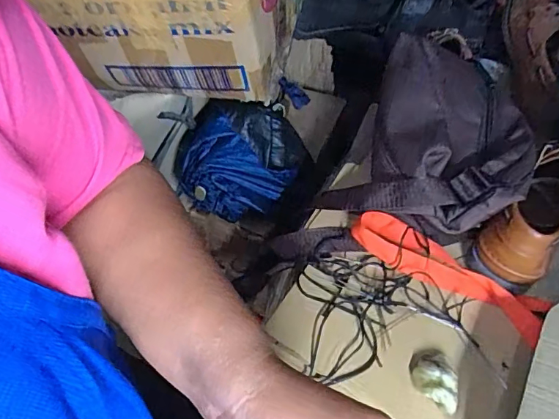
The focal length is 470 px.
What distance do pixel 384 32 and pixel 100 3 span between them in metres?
0.509

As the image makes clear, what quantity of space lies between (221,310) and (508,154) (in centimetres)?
37.0

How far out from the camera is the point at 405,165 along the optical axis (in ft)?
1.565

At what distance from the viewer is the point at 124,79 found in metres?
0.511

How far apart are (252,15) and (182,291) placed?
0.284 metres

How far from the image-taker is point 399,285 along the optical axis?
45.7 cm

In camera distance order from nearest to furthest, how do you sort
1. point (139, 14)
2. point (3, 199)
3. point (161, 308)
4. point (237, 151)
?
1. point (3, 199)
2. point (161, 308)
3. point (139, 14)
4. point (237, 151)

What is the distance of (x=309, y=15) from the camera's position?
73.8cm

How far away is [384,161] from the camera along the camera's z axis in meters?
0.500

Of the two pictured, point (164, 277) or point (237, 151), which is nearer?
point (164, 277)

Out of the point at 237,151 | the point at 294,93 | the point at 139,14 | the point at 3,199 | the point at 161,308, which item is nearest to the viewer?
the point at 3,199

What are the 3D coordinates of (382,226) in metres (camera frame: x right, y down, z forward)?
(0.104, 0.018, 0.492)

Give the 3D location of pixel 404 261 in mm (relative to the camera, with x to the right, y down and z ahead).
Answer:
(119, 50, 464)

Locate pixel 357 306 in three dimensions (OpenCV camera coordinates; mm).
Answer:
(71, 89, 439)

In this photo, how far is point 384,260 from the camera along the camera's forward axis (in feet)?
1.536

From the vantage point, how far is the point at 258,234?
578mm

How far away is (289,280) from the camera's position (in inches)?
18.05

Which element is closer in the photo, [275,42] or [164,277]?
[164,277]

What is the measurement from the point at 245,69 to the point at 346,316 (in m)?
0.260

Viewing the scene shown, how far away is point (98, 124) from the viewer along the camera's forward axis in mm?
289

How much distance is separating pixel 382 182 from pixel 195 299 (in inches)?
10.94

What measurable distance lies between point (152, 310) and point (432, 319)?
279mm

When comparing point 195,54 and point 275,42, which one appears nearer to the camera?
point 195,54
